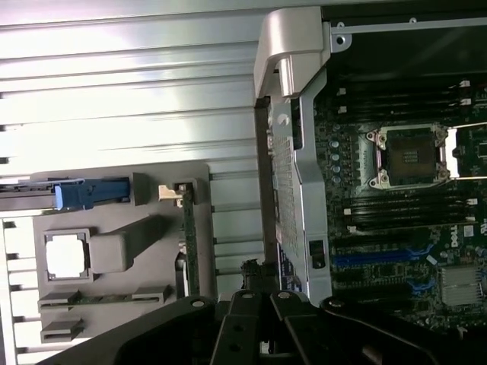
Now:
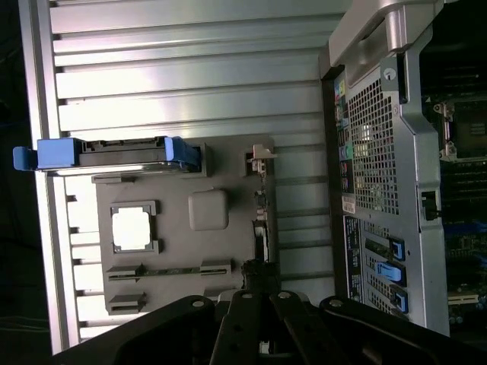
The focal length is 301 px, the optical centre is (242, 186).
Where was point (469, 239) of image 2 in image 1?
[403, 265]
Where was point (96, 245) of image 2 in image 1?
[34, 271]
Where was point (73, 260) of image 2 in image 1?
[11, 286]
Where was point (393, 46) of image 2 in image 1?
[285, 93]
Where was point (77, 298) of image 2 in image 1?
[14, 324]
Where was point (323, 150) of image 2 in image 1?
[257, 178]
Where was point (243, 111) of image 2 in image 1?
[179, 138]
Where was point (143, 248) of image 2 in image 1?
[78, 275]
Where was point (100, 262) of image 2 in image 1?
[37, 288]
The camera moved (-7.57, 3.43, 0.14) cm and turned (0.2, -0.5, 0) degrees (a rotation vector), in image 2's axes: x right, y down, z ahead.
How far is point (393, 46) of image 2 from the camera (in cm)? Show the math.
Match in image 1: (285, 93)
Lens distortion: small
With the camera's turn undone = (285, 93) rotated by (-0.2, 0.5, 0) degrees = (288, 94)
Shift in x = 288 - 393 = -105 px
Pixels from centre = 288 - 242 = 46 px
Depth = (focal length * move right - pixels from centre * move ahead) / shift = (301 * (-7.57) - 46 * 0.14) / (-105) = (-2278.57 - 6.44) / (-105) = -2285.01 / (-105) = 21.8 cm
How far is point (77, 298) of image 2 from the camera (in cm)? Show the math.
Match in image 1: (14, 324)
Lens distortion: small
With the camera's turn undone = (14, 324) rotated by (-0.2, 0.5, 0) degrees = (18, 324)
Shift in x = 18 - 77 = -59 px
Pixels from centre = 18 - 242 = -224 px
Depth = (focal length * move right - pixels from centre * move ahead) / shift = (301 * (-7.57) - (-224) * 0.14) / (-59) = (-2278.57 - (-31.36)) / (-59) = -2247.21 / (-59) = 38.1 cm
